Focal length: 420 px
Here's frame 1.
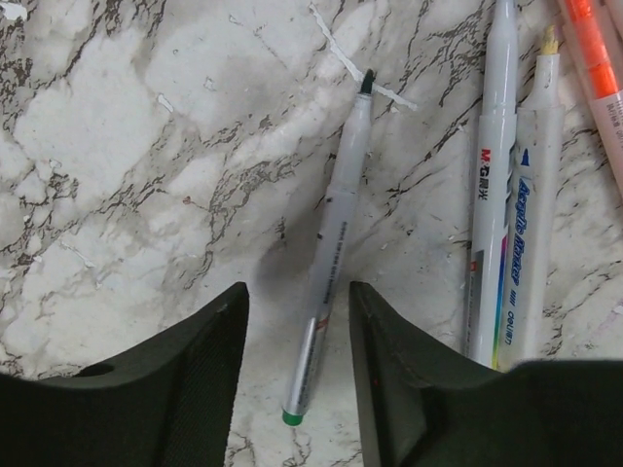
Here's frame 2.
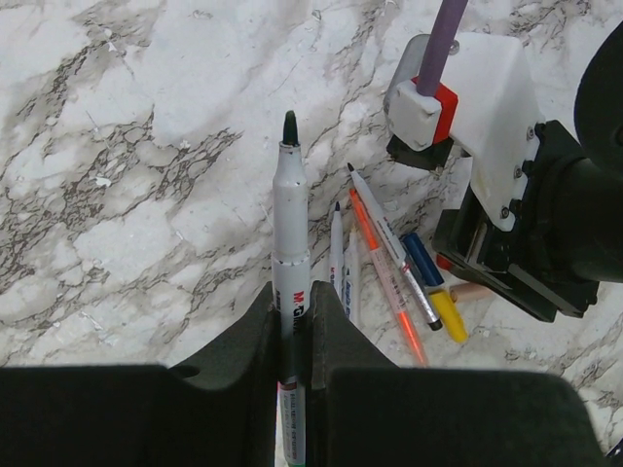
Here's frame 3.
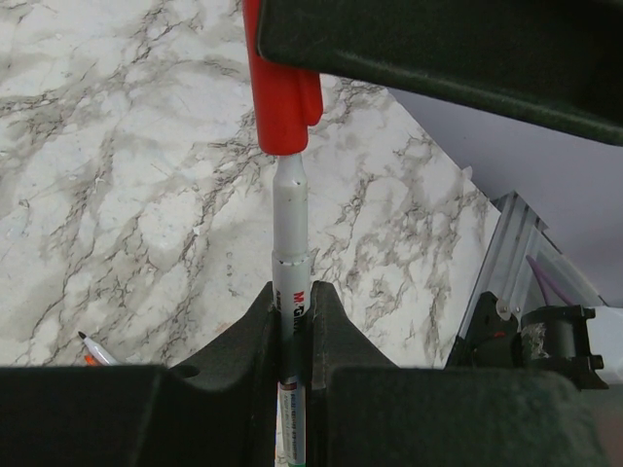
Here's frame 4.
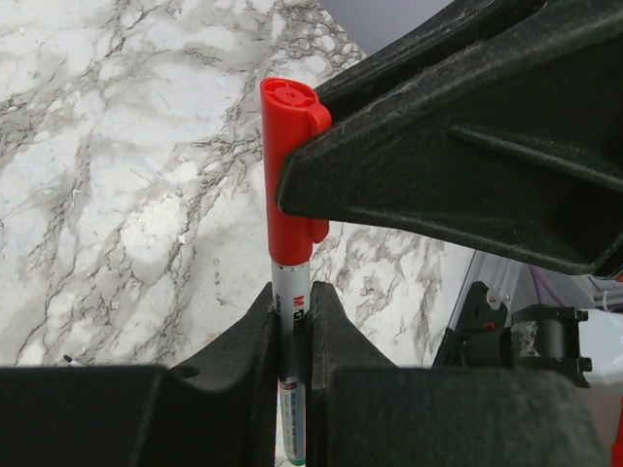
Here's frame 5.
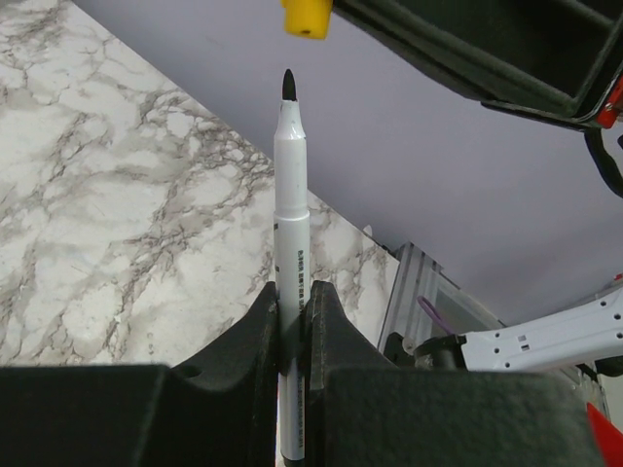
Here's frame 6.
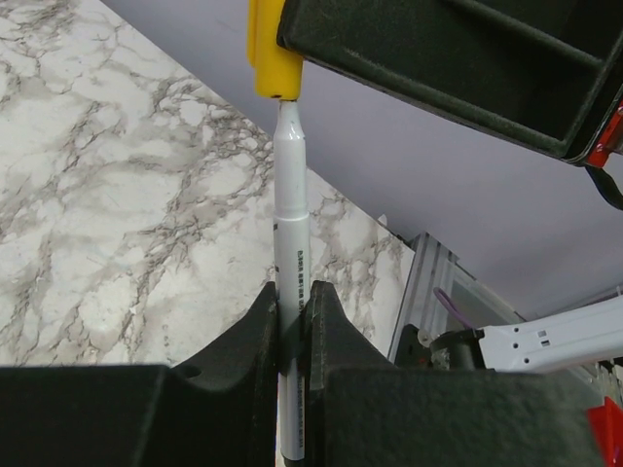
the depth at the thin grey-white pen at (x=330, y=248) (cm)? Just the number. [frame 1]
14.8
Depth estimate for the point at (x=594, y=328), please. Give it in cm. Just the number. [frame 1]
14.1
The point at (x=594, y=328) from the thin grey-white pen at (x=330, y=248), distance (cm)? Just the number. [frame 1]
9.4
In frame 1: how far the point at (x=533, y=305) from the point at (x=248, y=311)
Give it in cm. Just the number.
9.7
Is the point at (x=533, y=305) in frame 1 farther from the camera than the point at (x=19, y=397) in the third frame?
Yes
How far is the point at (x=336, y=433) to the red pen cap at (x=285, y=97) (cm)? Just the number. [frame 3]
6.7
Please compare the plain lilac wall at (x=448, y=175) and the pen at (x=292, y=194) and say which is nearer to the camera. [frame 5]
pen
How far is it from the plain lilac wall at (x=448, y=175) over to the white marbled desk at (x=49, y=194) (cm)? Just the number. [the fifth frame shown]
56.3
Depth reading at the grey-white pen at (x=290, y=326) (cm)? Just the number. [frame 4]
10.1
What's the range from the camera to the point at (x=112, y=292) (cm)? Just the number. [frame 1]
17.3
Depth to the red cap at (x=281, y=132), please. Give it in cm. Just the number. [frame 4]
8.6
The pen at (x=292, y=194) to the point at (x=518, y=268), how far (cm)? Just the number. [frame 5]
76.1
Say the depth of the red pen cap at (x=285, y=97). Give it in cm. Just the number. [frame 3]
8.3
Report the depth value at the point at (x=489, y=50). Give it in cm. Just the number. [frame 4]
7.8
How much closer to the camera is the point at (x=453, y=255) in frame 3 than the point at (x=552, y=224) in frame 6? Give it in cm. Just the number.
12.4
